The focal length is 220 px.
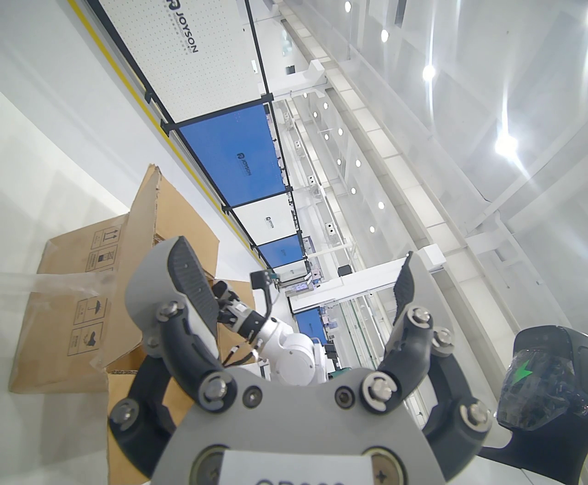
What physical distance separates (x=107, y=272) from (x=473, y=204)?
20.903ft

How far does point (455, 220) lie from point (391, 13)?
17.710ft

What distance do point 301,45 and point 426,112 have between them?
18.186 ft

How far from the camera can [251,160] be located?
2.888m

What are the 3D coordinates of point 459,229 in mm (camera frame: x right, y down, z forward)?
(4071, -326, 5433)

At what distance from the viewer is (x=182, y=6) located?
59.24 inches

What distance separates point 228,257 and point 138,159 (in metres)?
1.772

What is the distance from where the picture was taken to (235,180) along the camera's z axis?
10.218 ft

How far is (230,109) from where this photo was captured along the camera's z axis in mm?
2277

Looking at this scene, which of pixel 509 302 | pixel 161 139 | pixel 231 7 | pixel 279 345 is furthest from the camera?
pixel 509 302

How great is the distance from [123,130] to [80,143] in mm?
518

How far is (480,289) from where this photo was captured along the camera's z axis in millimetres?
4956

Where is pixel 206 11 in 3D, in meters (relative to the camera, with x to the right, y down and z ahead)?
(-0.721, -1.798, 1.567)

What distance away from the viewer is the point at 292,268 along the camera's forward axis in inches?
232.51

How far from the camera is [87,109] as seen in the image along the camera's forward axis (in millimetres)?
1273

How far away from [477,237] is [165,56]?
6.456 metres

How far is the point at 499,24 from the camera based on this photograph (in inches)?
123.83

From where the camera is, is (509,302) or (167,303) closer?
(167,303)

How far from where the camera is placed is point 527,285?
14.188 feet

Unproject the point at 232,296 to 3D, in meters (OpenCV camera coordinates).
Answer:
(-0.144, 0.116, 0.477)

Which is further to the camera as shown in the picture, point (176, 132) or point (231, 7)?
point (176, 132)

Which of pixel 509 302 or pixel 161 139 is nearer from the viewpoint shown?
pixel 161 139

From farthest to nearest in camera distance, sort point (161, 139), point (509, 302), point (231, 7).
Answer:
point (509, 302)
point (161, 139)
point (231, 7)
